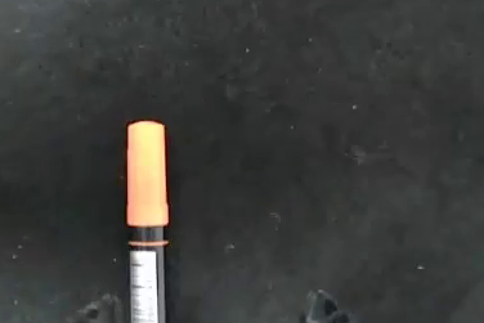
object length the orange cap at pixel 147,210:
0.026 m
